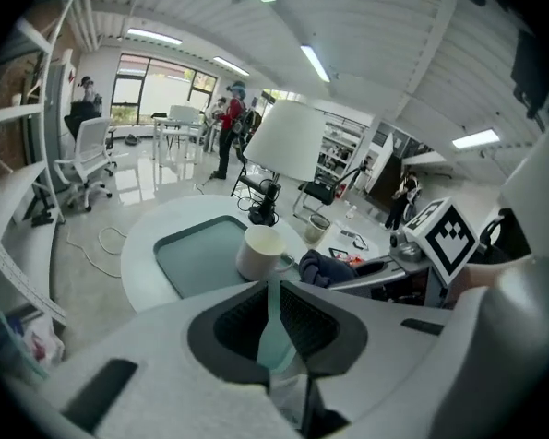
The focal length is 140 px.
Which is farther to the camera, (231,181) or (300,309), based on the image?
(231,181)

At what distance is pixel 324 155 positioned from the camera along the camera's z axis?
10.766 ft

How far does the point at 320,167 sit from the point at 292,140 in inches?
134.49

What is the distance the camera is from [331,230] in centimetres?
110.7

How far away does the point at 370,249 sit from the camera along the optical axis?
1.042 m

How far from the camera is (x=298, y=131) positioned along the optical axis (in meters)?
0.275

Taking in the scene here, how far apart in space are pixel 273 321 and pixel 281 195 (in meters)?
2.293

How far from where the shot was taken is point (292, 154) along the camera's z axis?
0.963 ft

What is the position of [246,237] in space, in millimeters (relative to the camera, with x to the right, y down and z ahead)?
(-50, 33, 248)

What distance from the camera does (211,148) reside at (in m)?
3.228

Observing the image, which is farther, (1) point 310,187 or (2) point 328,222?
(1) point 310,187

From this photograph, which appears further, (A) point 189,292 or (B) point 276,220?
(B) point 276,220

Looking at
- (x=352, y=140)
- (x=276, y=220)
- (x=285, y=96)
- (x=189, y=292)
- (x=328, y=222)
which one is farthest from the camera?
(x=285, y=96)

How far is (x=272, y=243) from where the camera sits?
0.843ft

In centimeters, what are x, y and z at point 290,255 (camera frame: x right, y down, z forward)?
(4.4, 10.2, 38.6)

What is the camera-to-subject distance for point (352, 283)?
0.462 ft

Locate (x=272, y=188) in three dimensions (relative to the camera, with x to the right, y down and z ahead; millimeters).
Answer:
(-6, -94, 419)

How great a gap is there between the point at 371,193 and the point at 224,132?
4751 millimetres

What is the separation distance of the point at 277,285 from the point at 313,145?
0.330m

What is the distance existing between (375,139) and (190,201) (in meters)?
5.295

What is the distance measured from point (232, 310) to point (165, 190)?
6.746ft

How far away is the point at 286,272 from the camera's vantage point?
0.330 metres

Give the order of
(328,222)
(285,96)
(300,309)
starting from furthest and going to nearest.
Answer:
(285,96)
(328,222)
(300,309)
